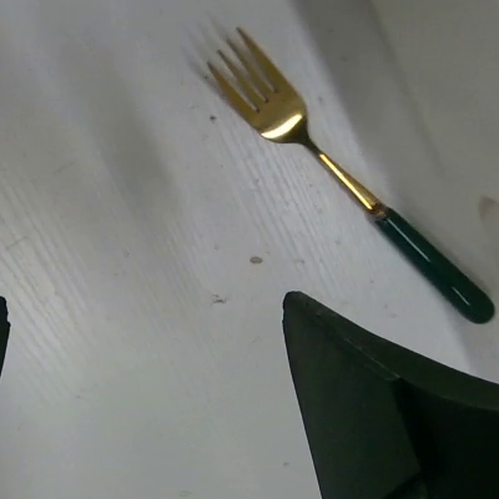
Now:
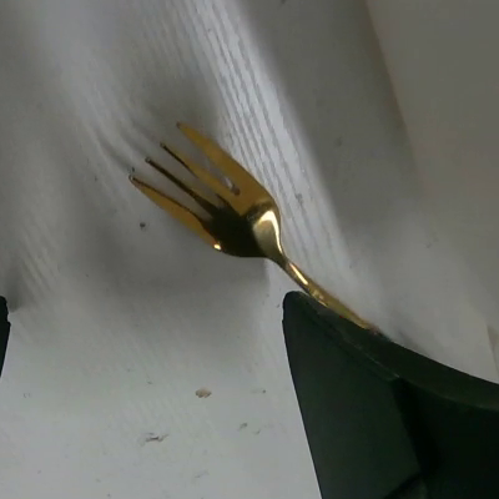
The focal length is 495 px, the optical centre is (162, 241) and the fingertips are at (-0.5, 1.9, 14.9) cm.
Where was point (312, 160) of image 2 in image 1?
[326, 70]
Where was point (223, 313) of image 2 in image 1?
[271, 189]
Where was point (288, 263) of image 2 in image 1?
[317, 151]
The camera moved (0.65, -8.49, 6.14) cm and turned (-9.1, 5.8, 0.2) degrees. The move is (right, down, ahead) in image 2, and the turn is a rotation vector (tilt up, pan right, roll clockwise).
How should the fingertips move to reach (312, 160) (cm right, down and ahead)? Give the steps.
Same point in image 1: (326, 70)
Lens distortion: small
Without the rotation = (326, 70) rotated by (9.1, -5.8, -0.2) degrees = (281, -18)
Shift in y = -18 − 160 = -178 px
Pixels from centre = -18 − 241 = -259 px
Depth = (focal length × move down − pixels from centre × move ahead) ÷ shift = (495 × (-8.49) − (-259) × 6.14) ÷ (-178) = (-4202.55 − (-1590.26)) ÷ (-178) = -2612.29 ÷ (-178) = 14.7 cm
Right of the camera = (x − centre x) × depth ÷ focal length = (312 − 162) × 14.7 ÷ 495 = 4.5 cm
Down from the camera = (y − centre y) × depth ÷ focal length = (160 − 241) × 14.7 ÷ 495 = -2.4 cm
From the fingertips = (right, down, depth) − fingertips = (4.5, -2.4, 14.7) − (-0.5, 1.9, 14.9) = (5.0, -4.3, -0.2) cm
Is that point where the fingertips would close? no
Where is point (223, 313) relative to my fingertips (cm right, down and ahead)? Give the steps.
Same point in image 1: (271, 189)
Lens distortion: small
Without the rotation = (271, 189) rotated by (9.1, -5.8, -0.2) degrees = (221, 109)
Shift in y = 109 − 313 = -204 px
Pixels from centre = 109 − 241 = -132 px
Depth = (focal length × move down − pixels from centre × move ahead) ÷ shift = (495 × (-8.49) − (-132) × 6.14) ÷ (-204) = (-4202.55 − (-810.48)) ÷ (-204) = -3392.07 ÷ (-204) = 16.6 cm
Right of the camera = (x − centre x) × depth ÷ focal length = (223 − 162) × 16.6 ÷ 495 = 2.0 cm
Down from the camera = (y − centre y) × depth ÷ focal length = (313 − 241) × 16.6 ÷ 495 = 2.4 cm
From the fingertips = (right, down, depth) − fingertips = (2.0, 2.4, 16.6) − (-0.5, 1.9, 14.9) = (2.5, 0.5, 1.7) cm
Is that point where the fingertips would close? maybe
